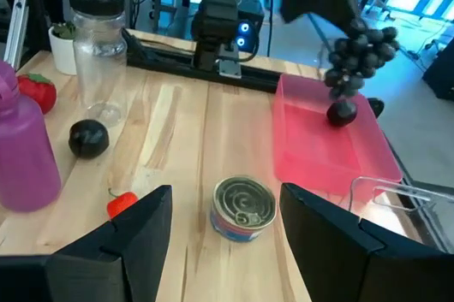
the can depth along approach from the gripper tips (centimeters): 21.9
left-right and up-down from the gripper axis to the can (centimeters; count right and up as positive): (4.1, -13.8)
